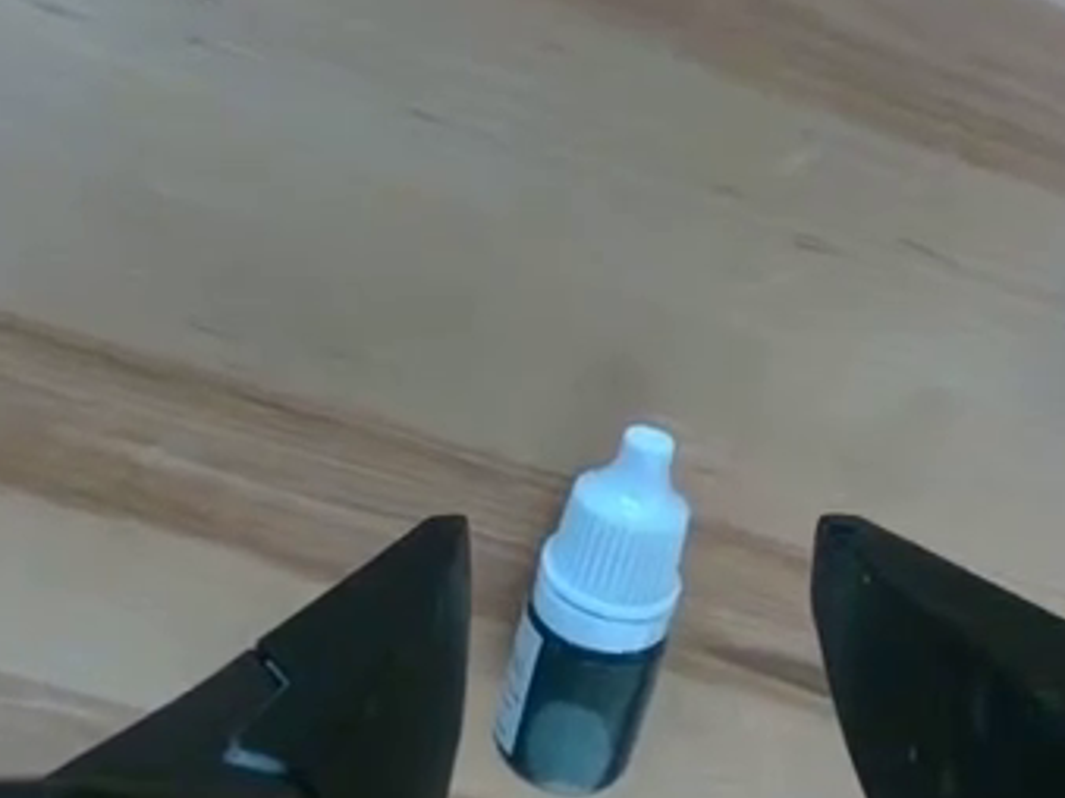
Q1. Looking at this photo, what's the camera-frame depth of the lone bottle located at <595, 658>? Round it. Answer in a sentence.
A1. From the lens, the lone bottle located at <595, 658> is about 12 cm away.

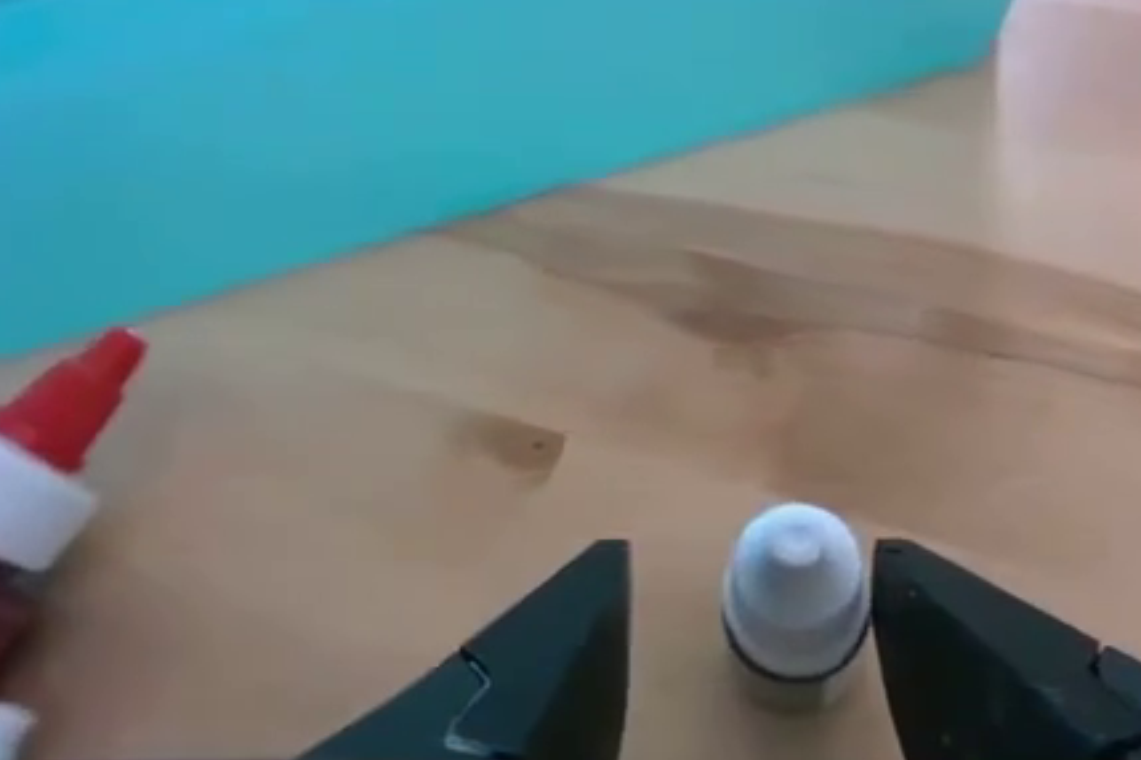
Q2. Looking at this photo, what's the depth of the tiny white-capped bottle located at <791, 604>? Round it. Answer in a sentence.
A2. From the lens, the tiny white-capped bottle located at <791, 604> is about 11 cm away.

